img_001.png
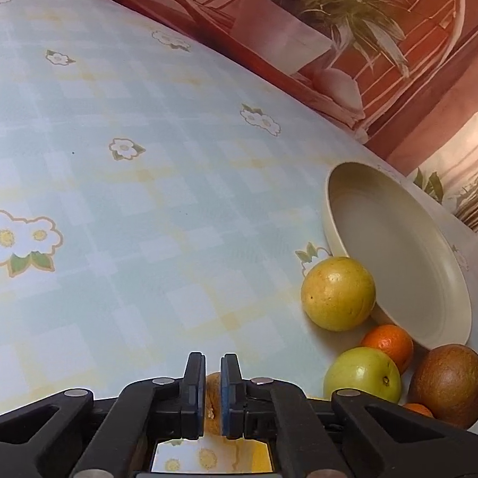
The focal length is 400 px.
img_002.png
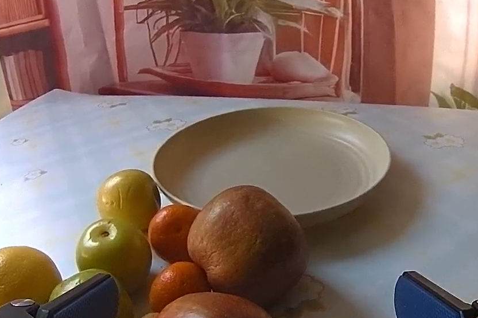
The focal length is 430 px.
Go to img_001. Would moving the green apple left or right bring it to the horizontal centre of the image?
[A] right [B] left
[B] left
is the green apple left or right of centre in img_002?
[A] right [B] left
[B] left
